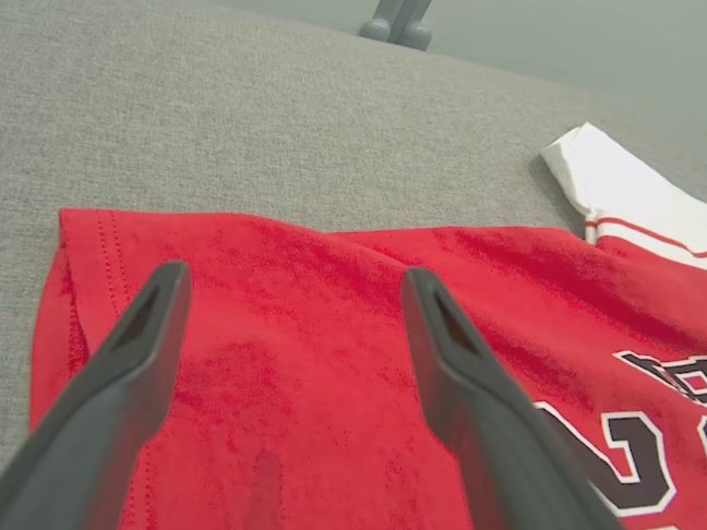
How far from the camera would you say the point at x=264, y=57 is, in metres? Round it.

0.29

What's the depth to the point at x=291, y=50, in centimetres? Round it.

31

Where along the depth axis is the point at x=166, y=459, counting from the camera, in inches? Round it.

6

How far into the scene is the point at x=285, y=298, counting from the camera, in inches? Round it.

8

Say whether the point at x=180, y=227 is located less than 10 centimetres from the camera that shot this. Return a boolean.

False

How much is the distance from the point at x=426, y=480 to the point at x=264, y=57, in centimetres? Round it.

23

